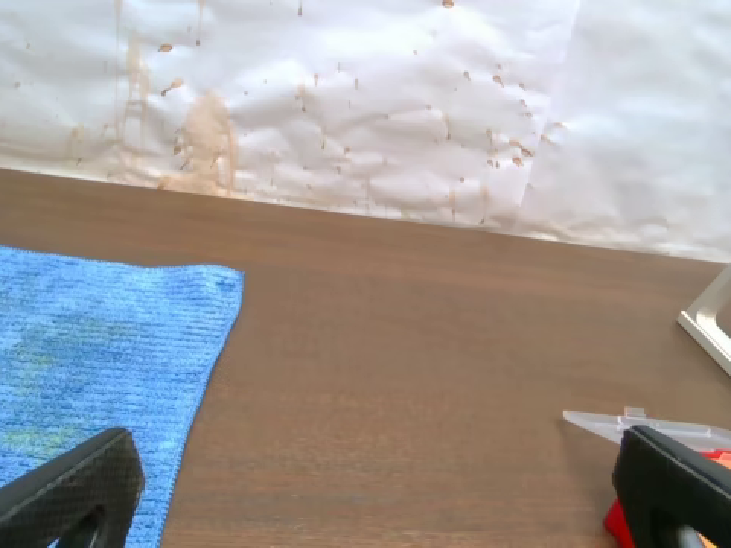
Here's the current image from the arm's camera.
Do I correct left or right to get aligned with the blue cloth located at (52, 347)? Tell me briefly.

left

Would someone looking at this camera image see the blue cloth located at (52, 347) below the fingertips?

No.

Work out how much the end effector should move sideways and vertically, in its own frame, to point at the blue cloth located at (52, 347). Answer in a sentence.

It's 0.229 m left and 0.121 m down.

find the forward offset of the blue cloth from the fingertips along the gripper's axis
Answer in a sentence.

It's 0.195 m.

